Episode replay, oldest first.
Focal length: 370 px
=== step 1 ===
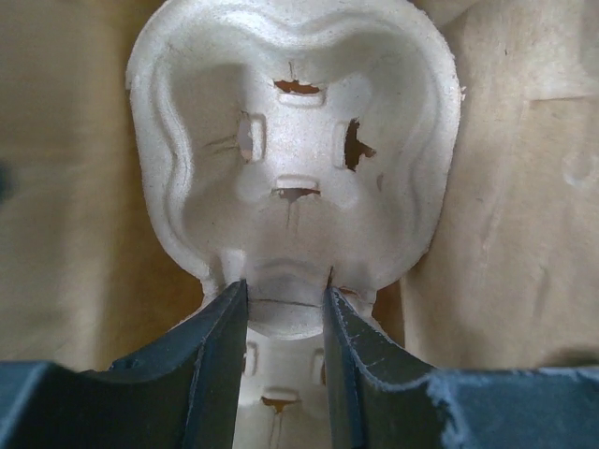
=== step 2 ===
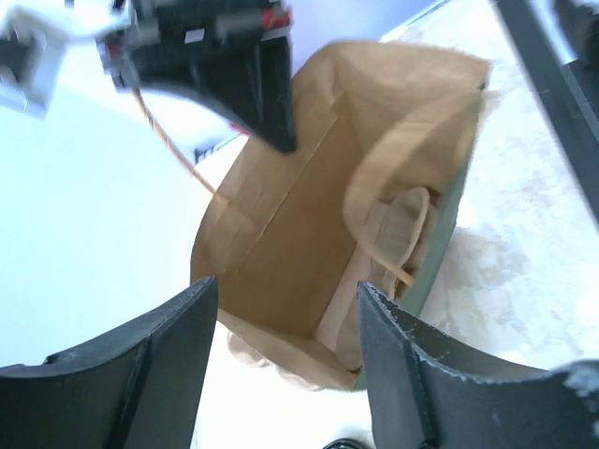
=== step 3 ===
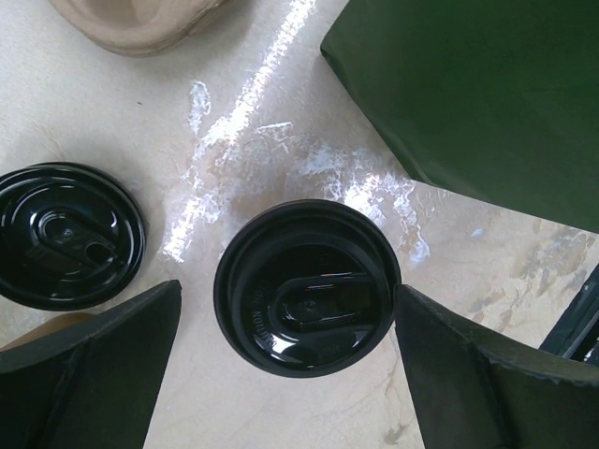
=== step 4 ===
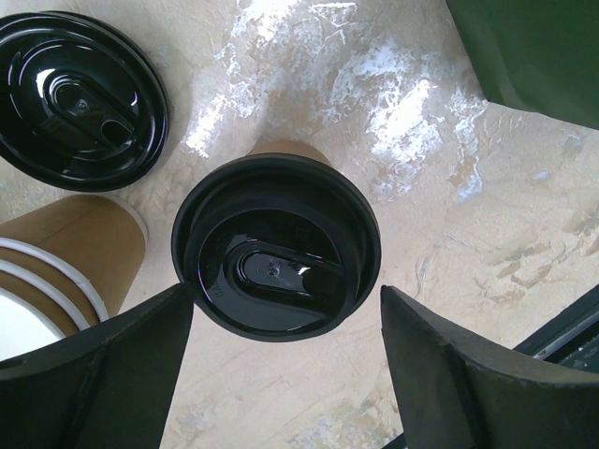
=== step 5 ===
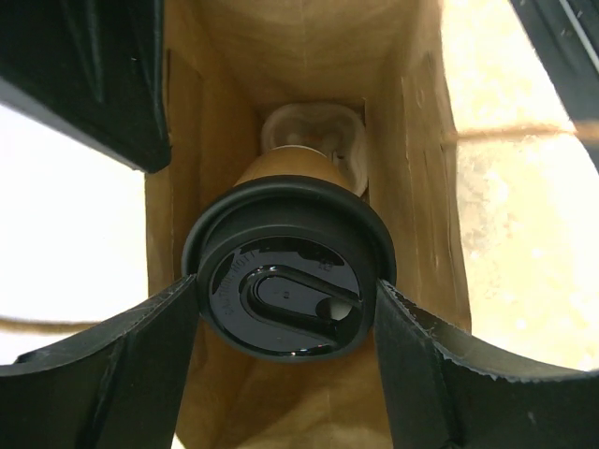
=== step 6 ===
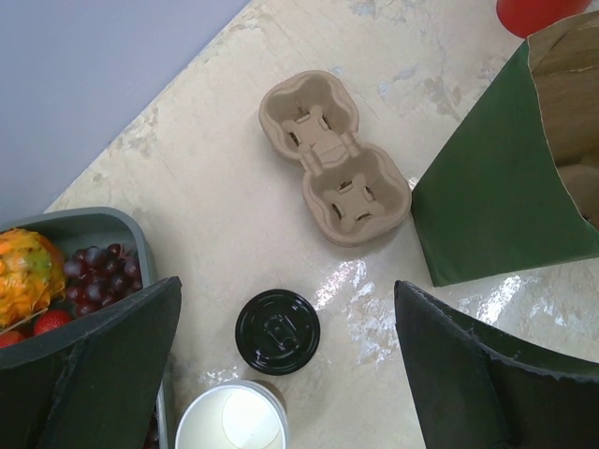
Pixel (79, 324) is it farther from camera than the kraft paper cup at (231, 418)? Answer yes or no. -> No.
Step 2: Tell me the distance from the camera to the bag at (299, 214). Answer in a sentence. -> Seen from the camera, the bag at (299, 214) lies at a depth of 306 millimetres.
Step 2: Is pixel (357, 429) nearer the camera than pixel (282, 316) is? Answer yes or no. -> No.
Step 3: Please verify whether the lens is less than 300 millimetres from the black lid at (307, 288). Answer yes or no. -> Yes.
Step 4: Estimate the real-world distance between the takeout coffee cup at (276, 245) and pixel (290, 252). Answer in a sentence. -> The distance separating the takeout coffee cup at (276, 245) and pixel (290, 252) is roughly 6 millimetres.
